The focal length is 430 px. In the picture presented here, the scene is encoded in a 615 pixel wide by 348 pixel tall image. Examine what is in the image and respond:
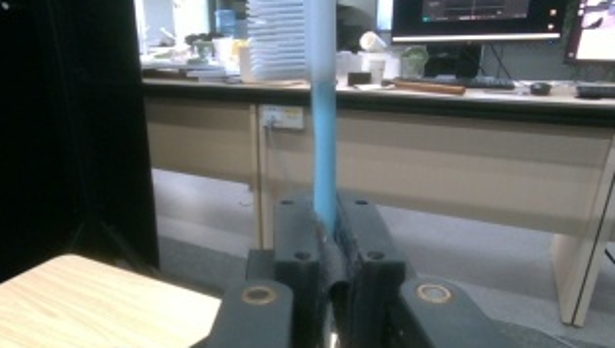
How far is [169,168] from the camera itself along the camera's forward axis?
196.4 cm

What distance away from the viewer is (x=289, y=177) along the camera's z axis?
5.717 ft

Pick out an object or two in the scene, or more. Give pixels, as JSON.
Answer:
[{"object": "toothbrush", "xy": [321, 109]}]

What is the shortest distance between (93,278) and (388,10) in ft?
5.243

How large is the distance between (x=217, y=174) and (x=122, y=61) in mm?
717

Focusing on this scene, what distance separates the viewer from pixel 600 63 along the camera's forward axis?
1.496m

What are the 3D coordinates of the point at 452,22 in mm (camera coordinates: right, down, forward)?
(545, -569, 1674)

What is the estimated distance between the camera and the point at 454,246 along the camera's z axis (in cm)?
202.8

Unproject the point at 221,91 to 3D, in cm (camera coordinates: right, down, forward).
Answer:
(-24.3, -23.0, 119.5)

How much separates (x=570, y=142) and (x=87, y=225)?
5.162 ft

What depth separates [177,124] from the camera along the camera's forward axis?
73.38 inches

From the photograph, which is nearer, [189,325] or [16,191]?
[189,325]

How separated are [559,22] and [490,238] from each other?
100.2 cm

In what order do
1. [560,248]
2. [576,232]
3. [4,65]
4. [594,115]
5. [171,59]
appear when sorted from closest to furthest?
[594,115], [4,65], [576,232], [560,248], [171,59]

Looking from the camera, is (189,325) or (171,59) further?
(171,59)

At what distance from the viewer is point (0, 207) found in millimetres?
1224

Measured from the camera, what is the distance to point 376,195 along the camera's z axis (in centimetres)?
160.6

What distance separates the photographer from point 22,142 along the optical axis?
126.9cm
